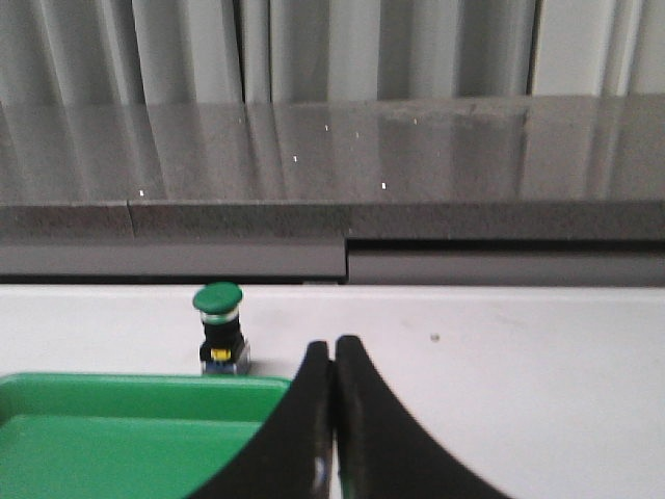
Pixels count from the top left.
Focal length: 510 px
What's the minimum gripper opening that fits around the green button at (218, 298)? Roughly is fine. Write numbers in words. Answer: Thirty-five millimetres
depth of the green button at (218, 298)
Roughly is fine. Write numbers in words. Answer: Three hundred eighty-nine millimetres
